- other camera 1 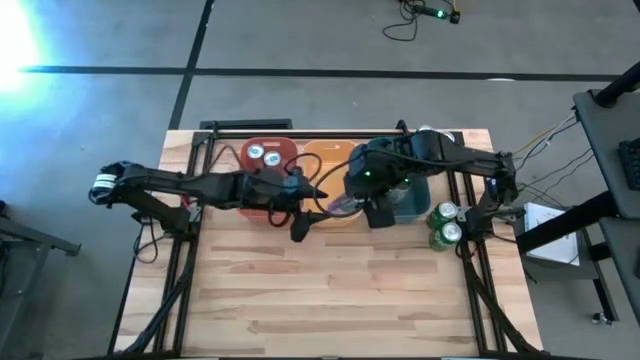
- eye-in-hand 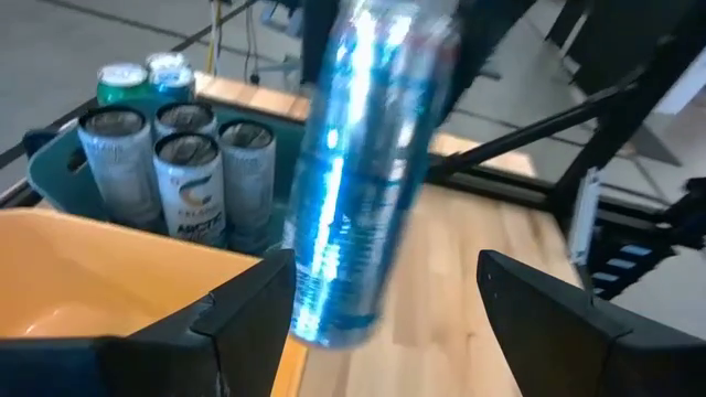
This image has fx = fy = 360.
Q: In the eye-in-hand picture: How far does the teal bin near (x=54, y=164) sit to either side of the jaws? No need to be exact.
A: Left by 30 cm.
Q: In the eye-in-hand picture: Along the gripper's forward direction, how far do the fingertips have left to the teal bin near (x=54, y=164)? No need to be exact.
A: 23 cm.
